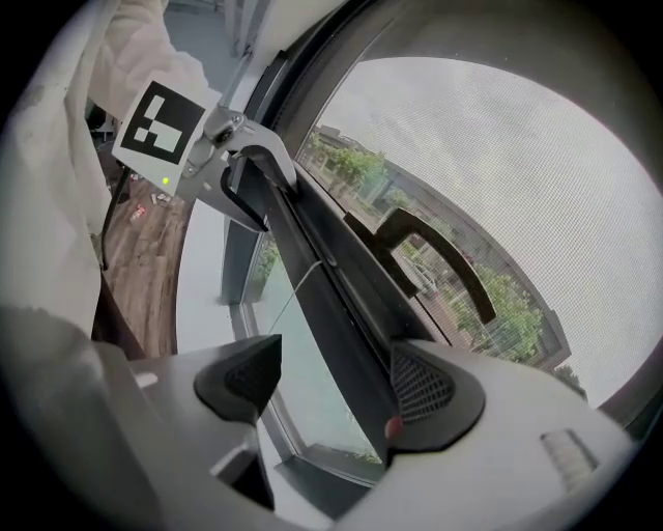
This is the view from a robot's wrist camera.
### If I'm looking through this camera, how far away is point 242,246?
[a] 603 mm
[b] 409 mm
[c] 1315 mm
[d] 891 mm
a

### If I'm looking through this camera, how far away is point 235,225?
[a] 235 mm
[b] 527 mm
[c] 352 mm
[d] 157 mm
b

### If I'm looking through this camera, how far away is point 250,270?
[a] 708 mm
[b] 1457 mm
a

